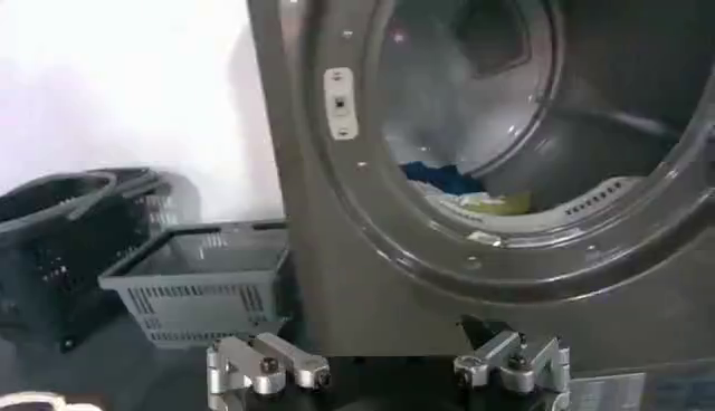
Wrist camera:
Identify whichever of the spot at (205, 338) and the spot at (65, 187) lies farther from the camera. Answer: The spot at (65, 187)
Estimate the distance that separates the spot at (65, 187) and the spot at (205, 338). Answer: Approximately 37.2 centimetres
